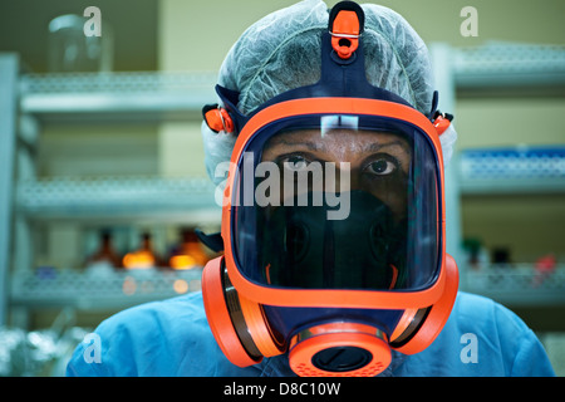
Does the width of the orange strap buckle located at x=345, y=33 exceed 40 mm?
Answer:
No
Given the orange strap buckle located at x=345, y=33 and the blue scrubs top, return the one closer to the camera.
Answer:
Of the orange strap buckle located at x=345, y=33 and the blue scrubs top, the one in front from the camera's view is the orange strap buckle.
